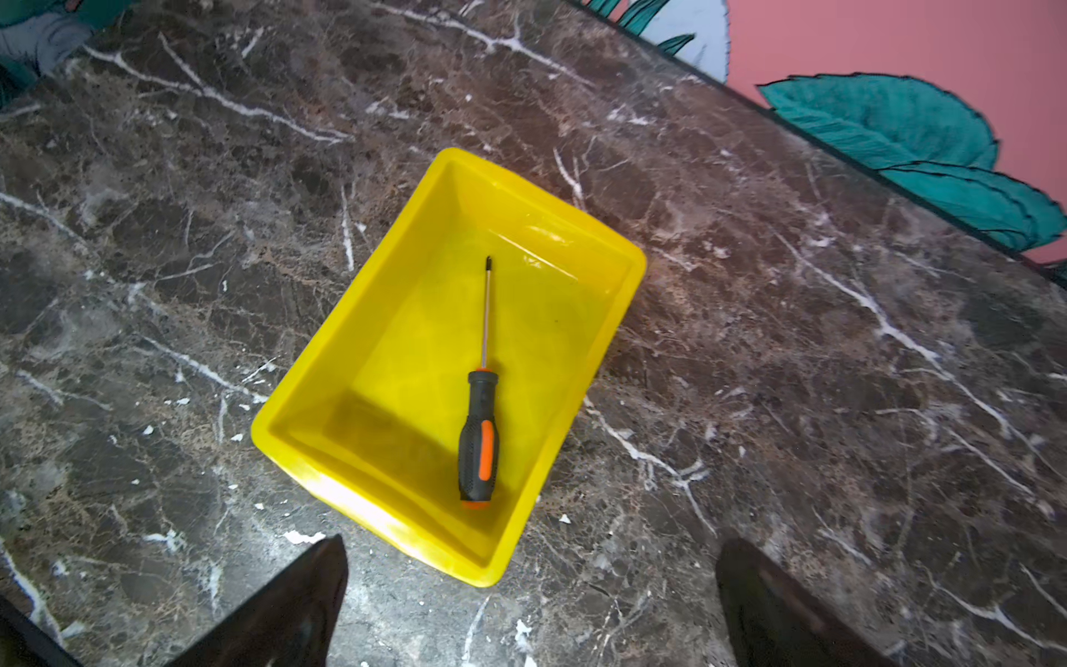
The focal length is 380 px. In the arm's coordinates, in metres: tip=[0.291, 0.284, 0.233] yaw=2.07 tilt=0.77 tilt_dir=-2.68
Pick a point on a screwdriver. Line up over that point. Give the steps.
Screwdriver: at (478, 438)
Where the gripper would land: (516, 502)
Error right in the image ~ -0.028 m
Error up in the image ~ 0.039 m
Image right, in the arm's axes = (cos(yaw), sin(yaw)) = (cos(2.07), sin(2.07)) = (-0.479, 0.878)
Image up, in the arm's axes = (-sin(yaw), cos(yaw)) = (-0.878, -0.479)
Move = error right * image right + error up * image up = -0.028 * (-0.479, 0.878) + 0.039 * (-0.878, -0.479) = (-0.021, -0.043) m
Goal = tip + move = (0.291, 0.284) + (-0.021, -0.043) = (0.270, 0.241) m
Distance to move = sqrt((-0.021)**2 + (-0.043)**2) = 0.048 m
Already lined up (within 0.02 m)? 0.048 >= 0.02, so no
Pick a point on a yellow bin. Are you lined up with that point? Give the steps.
Yellow bin: at (363, 300)
Where the gripper would land: (516, 502)
Error right in the image ~ -0.108 m
Error up in the image ~ 0.125 m
Image right, in the arm's axes = (cos(yaw), sin(yaw)) = (cos(2.07), sin(2.07)) = (-0.479, 0.878)
Image up, in the arm's axes = (-sin(yaw), cos(yaw)) = (-0.878, -0.479)
Move = error right * image right + error up * image up = -0.108 * (-0.479, 0.878) + 0.125 * (-0.878, -0.479) = (-0.058, -0.155) m
Goal = tip + move = (0.291, 0.284) + (-0.058, -0.155) = (0.233, 0.129) m
Distance to move = sqrt((-0.058)**2 + (-0.155)**2) = 0.165 m
Lined up (within 0.02 m)? 0.165 >= 0.02, so no
